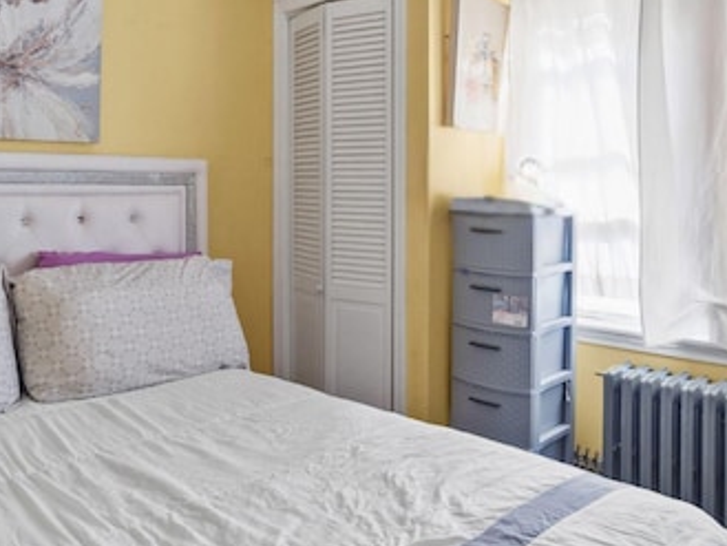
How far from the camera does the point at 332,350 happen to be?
2.81 meters

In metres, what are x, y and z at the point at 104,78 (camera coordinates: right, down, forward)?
(-0.97, -0.73, 2.35)

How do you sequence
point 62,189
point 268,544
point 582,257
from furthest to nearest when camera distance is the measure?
1. point 582,257
2. point 62,189
3. point 268,544

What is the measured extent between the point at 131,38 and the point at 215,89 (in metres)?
0.43

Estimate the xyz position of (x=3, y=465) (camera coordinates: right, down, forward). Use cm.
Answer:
(-79, 41, 142)

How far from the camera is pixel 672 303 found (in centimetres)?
241

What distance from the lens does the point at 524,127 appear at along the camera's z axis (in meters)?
2.71

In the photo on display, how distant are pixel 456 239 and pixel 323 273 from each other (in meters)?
0.59

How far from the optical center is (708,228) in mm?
2334

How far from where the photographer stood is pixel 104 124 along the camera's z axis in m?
2.37

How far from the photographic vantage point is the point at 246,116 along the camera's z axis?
9.41 ft

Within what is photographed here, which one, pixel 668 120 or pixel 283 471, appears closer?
pixel 283 471

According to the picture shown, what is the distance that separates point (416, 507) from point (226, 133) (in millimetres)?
1954

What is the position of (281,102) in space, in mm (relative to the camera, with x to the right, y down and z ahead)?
(-378, -779, 2926)

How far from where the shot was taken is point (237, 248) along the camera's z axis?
2885 mm

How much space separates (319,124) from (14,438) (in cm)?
171

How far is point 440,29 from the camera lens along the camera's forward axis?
8.10 feet

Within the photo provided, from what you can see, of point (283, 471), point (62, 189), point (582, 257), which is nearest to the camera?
point (283, 471)

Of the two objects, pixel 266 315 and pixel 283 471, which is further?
pixel 266 315

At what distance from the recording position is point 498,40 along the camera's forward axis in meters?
2.70

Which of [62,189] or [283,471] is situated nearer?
[283,471]

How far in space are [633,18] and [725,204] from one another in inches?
28.9

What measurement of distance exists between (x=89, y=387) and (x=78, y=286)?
31 centimetres
